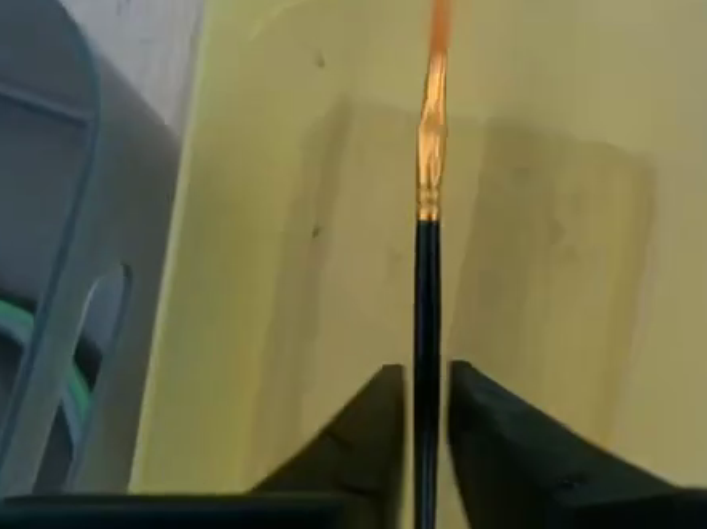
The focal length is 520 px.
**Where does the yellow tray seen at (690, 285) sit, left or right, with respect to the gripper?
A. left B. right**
B

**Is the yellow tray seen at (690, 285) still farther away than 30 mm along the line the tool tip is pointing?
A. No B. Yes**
B

